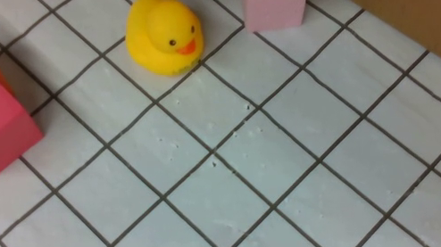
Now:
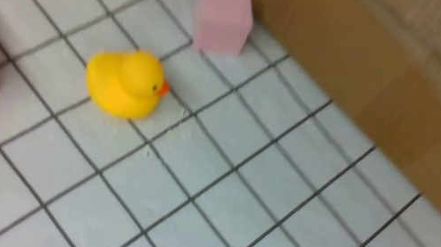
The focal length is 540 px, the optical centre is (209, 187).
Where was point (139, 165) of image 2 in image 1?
[206, 180]
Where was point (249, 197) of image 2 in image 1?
[343, 190]
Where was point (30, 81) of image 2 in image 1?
[76, 113]
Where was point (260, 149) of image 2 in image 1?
[347, 129]
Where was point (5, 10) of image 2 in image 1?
[39, 43]
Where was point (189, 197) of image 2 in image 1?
[271, 205]
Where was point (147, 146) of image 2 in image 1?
[212, 156]
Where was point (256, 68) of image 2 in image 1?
[325, 35]
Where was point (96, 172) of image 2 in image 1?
[161, 198]
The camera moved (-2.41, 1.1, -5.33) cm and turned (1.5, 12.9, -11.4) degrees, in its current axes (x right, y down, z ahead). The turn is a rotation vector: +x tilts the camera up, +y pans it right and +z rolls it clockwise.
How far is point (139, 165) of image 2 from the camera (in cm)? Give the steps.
Match in image 1: (206, 180)
Lens distortion: small
Without the rotation = (206, 180) rotated by (-1.5, -12.9, 11.4) degrees = (83, 181)
Disparity in x = 83 − 139 = -56 px
Pixels from centre = 83 − 209 = -126 px
Depth = (focal length × move right − pixels from centre × move ahead) / disparity = (540 × (-2.41) − (-126) × (-5.33)) / (-56) = (-1301.4 − 671.58) / (-56) = -1972.98 / (-56) = 35.2 cm
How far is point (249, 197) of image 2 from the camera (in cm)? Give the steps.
Match in image 1: (343, 190)
Lens distortion: small
Without the rotation = (343, 190) rotated by (-1.5, -12.9, 11.4) degrees = (215, 218)
Disparity in x = 215 − 249 = -34 px
Pixels from centre = 215 − 209 = 6 px
Depth = (focal length × move right − pixels from centre × move ahead) / disparity = (540 × (-2.41) − 6 × (-5.33)) / (-34) = (-1301.4 − (-31.98)) / (-34) = -1269.42 / (-34) = 37.3 cm
